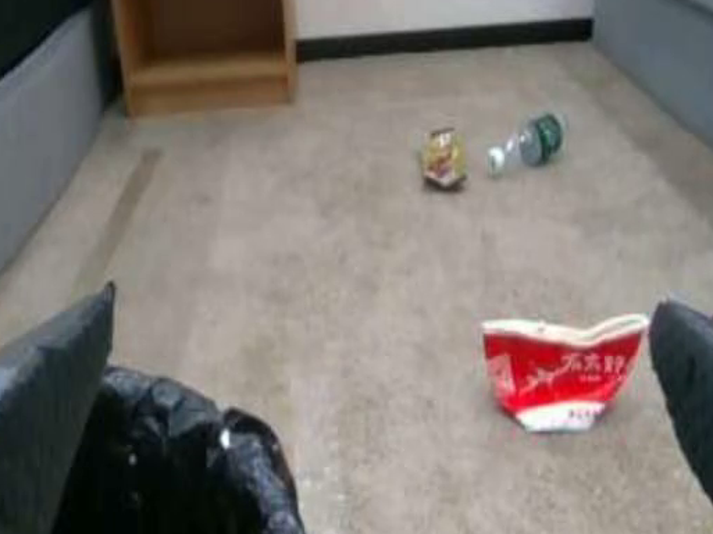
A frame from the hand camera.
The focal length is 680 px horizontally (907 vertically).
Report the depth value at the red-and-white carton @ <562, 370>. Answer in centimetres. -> 70.4
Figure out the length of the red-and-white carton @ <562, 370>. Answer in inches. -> 5.8
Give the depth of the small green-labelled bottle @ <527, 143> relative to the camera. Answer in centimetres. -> 122.1
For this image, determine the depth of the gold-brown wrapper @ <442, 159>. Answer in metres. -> 1.255
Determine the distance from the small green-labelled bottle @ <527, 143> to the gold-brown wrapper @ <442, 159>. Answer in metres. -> 0.153
